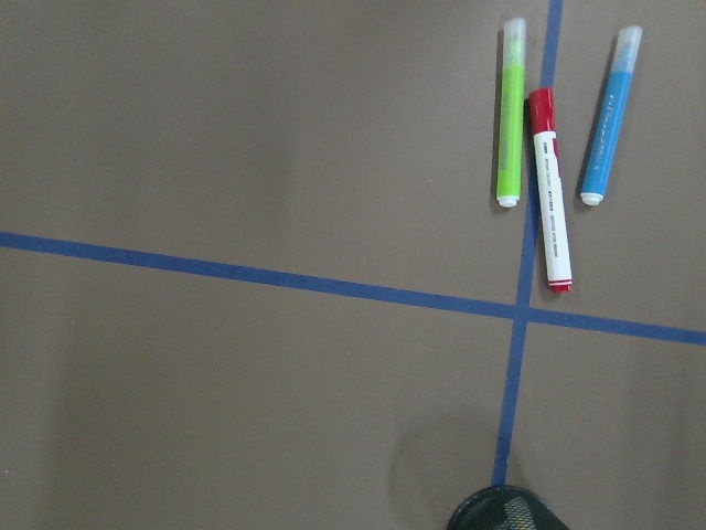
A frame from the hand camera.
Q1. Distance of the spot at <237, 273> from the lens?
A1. The camera sees the spot at <237, 273> at a depth of 351 mm.

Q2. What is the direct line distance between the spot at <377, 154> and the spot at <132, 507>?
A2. The spot at <377, 154> and the spot at <132, 507> sit about 292 mm from each other.

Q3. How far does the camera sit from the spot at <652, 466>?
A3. The camera's distance to the spot at <652, 466> comes out to 368 mm.

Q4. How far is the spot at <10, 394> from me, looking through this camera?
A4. From the viewpoint of this photo, the spot at <10, 394> is 337 mm away.

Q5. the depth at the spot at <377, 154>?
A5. From the lens, the spot at <377, 154> is about 362 mm away.

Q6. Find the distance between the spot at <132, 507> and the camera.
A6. In camera coordinates, the spot at <132, 507> has a depth of 340 mm.

